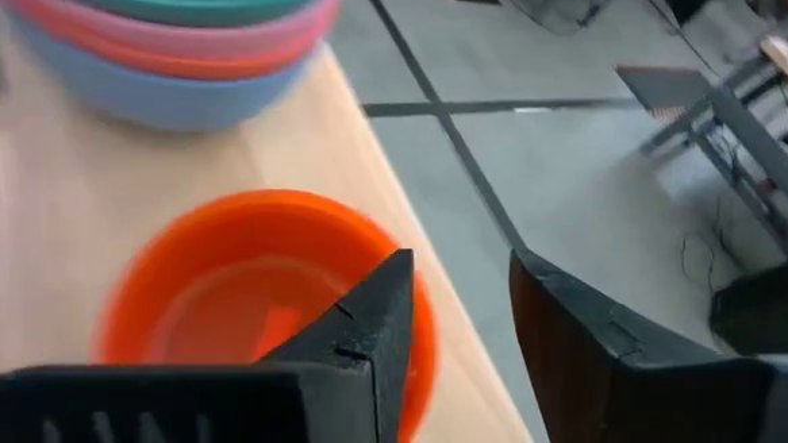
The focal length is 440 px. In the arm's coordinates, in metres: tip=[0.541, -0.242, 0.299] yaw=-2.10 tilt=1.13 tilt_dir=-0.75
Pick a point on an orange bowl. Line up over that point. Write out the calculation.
Orange bowl: at (235, 278)
Going straight down, the gripper lands at: (326, 415)
Offset right in the picture ≈ -0.055 m
Offset up in the picture ≈ 0.043 m
Picture right, in the arm's axes = (cos(yaw), sin(yaw)) = (cos(-2.10), sin(-2.10)) = (-0.505, -0.863)
Picture up, in the arm's axes = (-sin(yaw), cos(yaw)) = (0.863, -0.505)
Move = offset right · picture right + offset up · picture up = -0.055 · (-0.505, -0.863) + 0.043 · (0.863, -0.505) = (0.065, 0.026) m
New position = tip + move = (0.541, -0.242) + (0.065, 0.026) = (0.606, -0.216) m
Length of the move = √(0.065² + 0.026²) = 0.070 m
Lined up before moving (within 0.02 m)? 0.070 ≥ 0.02, so no
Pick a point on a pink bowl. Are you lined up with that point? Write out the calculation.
Pink bowl: at (160, 38)
Going straight down, the gripper lands at: (326, 415)
Offset right in the picture ≈ -0.105 m
Offset up in the picture ≈ 0.095 m
Picture right, in the arm's axes = (cos(yaw), sin(yaw)) = (cos(-2.10), sin(-2.10)) = (-0.505, -0.863)
Picture up, in the arm's axes = (-sin(yaw), cos(yaw)) = (0.863, -0.505)
Move = offset right · picture right + offset up · picture up = -0.105 · (-0.505, -0.863) + 0.095 · (0.863, -0.505) = (0.135, 0.043) m
New position = tip + move = (0.541, -0.242) + (0.135, 0.043) = (0.676, -0.199) m
Length of the move = √(0.135² + 0.043²) = 0.142 m
Lined up (within 0.02 m)? 0.142 ≥ 0.02, so no
